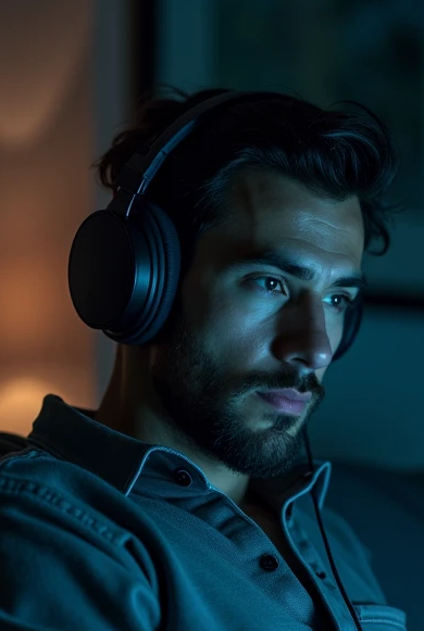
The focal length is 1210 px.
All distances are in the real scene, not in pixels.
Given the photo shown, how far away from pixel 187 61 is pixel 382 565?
1066mm

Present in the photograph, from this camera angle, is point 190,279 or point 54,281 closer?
point 190,279

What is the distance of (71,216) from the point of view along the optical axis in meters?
2.18

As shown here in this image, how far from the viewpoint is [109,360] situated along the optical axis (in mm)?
2079

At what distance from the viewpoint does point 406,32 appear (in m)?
2.45

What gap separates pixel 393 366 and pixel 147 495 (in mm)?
1276

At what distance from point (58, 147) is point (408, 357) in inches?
30.6

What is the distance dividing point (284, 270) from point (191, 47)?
107 cm

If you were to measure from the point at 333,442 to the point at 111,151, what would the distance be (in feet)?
3.22

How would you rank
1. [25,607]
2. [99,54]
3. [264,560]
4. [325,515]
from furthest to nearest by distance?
[99,54] > [325,515] > [264,560] > [25,607]

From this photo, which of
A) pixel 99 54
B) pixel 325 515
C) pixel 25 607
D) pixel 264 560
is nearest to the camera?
pixel 25 607

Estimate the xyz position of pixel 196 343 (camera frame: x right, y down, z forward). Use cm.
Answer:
(-2, 3, 125)

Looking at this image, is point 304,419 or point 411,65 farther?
point 411,65

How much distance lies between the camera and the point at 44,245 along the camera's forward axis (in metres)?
2.25

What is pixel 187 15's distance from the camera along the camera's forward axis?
2.24 m

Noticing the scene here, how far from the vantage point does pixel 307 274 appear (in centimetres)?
127

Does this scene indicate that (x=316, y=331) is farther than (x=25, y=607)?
Yes

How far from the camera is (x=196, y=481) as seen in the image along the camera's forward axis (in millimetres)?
1154

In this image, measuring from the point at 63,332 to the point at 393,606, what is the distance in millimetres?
937

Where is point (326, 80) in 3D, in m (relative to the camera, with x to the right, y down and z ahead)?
(0.22, -0.45, 2.36)

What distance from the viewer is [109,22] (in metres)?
2.19

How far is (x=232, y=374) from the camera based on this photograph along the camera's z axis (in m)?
1.24

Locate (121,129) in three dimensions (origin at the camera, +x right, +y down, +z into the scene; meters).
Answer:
(-0.16, -0.33, 2.19)
